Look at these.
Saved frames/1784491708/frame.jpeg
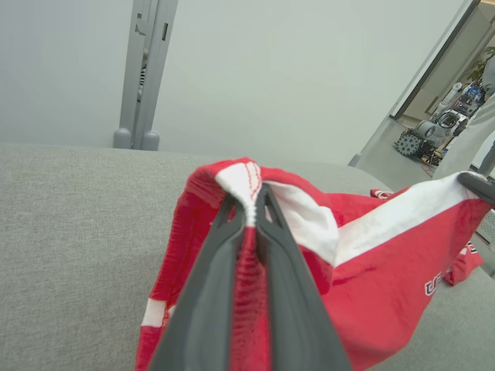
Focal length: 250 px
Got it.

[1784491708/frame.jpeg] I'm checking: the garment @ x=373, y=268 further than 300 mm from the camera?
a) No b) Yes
a
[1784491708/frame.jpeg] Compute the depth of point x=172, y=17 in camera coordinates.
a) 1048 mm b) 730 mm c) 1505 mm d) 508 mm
d
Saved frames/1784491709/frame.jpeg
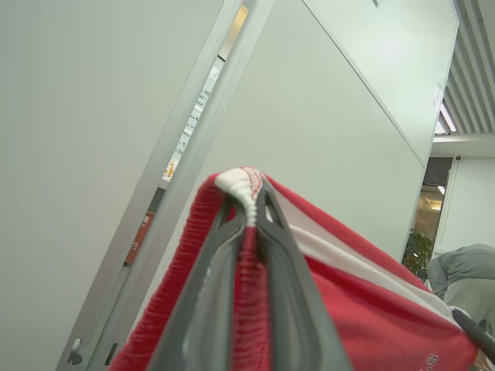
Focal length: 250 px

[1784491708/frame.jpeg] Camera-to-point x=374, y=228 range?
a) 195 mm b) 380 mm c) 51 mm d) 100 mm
a
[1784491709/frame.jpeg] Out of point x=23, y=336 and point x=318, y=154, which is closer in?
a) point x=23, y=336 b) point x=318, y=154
a
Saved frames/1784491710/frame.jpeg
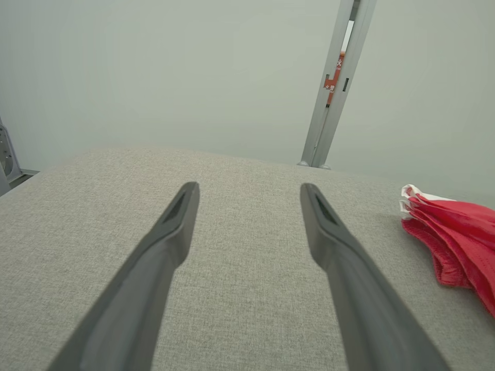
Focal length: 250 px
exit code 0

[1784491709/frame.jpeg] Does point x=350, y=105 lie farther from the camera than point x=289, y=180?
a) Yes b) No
a
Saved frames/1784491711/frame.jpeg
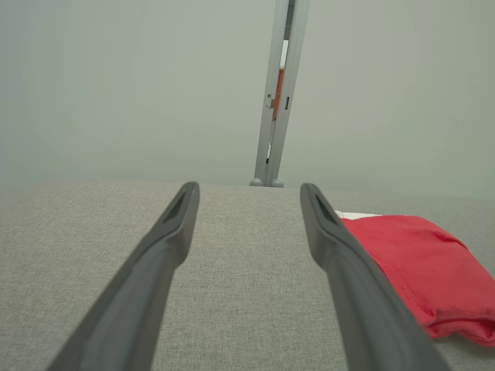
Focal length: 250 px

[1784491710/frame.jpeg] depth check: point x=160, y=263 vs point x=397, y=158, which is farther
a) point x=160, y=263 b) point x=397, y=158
b
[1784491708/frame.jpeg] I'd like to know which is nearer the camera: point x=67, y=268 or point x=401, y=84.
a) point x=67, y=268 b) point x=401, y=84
a
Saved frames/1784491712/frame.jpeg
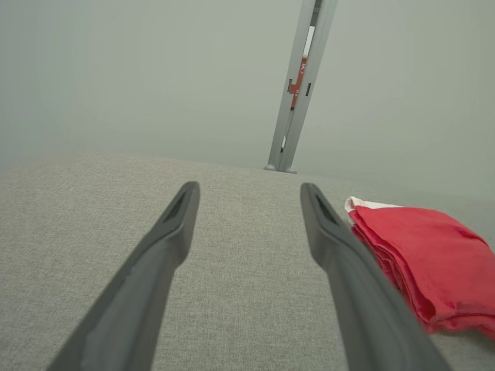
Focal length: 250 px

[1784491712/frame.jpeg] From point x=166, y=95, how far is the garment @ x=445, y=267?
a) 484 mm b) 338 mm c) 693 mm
c
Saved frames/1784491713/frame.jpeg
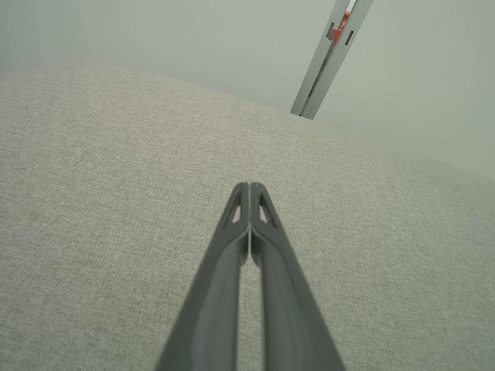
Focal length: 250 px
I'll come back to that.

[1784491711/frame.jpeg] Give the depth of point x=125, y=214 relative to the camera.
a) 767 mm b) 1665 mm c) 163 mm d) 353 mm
d
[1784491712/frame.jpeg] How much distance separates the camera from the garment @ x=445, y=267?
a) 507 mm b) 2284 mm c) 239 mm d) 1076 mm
c
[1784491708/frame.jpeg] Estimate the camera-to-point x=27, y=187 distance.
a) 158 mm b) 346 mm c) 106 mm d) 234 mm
d
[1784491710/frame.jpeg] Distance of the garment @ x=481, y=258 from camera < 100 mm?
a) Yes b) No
b
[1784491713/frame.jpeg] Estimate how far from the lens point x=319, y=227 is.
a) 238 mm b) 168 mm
a
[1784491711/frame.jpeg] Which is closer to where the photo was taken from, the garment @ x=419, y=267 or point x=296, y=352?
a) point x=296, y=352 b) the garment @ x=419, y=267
a
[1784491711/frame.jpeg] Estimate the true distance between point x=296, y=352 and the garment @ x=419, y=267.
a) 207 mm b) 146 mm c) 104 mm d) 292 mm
b
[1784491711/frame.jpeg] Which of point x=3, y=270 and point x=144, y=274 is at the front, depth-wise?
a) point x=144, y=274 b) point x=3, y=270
a
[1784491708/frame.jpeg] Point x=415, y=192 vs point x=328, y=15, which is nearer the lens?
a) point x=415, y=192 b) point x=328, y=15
a
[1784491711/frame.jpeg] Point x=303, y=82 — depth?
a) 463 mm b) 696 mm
b
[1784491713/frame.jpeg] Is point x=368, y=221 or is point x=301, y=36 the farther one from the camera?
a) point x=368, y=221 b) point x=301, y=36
b
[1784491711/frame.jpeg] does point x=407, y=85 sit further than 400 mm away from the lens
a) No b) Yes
b
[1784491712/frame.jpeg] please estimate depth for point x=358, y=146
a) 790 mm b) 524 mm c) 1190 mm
a
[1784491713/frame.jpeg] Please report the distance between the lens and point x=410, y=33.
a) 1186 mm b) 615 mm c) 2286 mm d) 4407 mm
b
